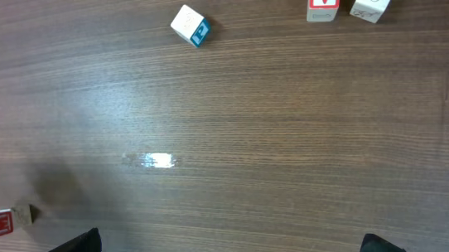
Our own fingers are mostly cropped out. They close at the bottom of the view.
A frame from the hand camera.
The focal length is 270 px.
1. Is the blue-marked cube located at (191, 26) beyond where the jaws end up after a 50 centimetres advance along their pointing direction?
nope
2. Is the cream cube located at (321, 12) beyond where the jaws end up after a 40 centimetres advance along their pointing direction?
nope
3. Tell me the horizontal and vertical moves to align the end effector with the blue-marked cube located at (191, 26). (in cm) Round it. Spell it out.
left by five centimetres, up by seven centimetres
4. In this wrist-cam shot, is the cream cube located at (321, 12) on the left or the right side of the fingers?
right
